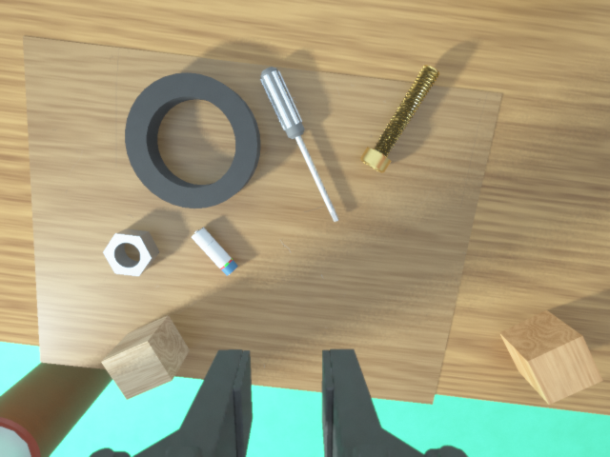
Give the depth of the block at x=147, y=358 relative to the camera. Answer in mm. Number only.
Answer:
336
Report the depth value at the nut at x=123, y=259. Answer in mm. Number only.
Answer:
359
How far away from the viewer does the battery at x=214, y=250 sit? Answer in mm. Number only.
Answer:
351
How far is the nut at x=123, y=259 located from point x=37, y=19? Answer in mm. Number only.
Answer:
219
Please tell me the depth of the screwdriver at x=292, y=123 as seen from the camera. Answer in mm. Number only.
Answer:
321
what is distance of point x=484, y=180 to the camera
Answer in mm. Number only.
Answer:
347
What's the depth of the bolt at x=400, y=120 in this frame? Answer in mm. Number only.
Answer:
317
